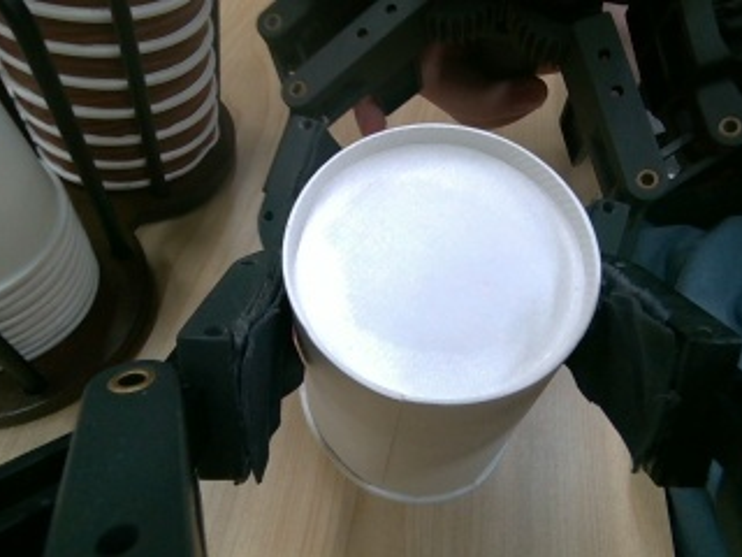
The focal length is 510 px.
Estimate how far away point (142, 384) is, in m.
0.068
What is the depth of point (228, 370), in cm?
7.1
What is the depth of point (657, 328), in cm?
7.6
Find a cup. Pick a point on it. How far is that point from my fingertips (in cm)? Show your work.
Where the fingertips would meet: at (423, 311), depth ≈ 11.4 cm
Cup: at (439, 349), depth ≈ 7.8 cm
Ahead = object depth - fingertip depth = 7.8 - 11.4 = -3.6 cm
Right of the fingertips ≈ 0.0 cm
Down from the fingertips ≈ 0.3 cm
Straight-line distance = √(ahead² + right² + down²) = √((-3.6)² + 0.0² + 0.3²) = 3.6 cm
